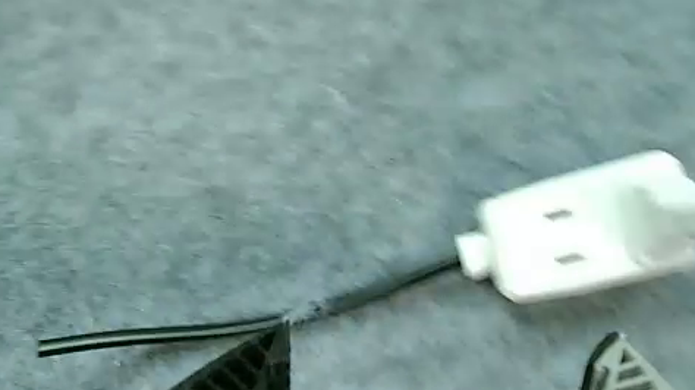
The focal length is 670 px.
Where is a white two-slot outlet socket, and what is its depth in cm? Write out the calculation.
Position in the image: (579, 229)
Edges: (566, 176), (595, 290)
Span in the image = sqrt((595 - 566)**2 + (290 - 176)**2) = 118 px
Actual span ~ 3.0 cm
Distance = focal length * actual span / span in the image = 670 * 3.0 / 118 = 17.0 cm
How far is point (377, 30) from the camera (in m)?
0.19
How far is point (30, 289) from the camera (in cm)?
21.0
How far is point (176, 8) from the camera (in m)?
0.20
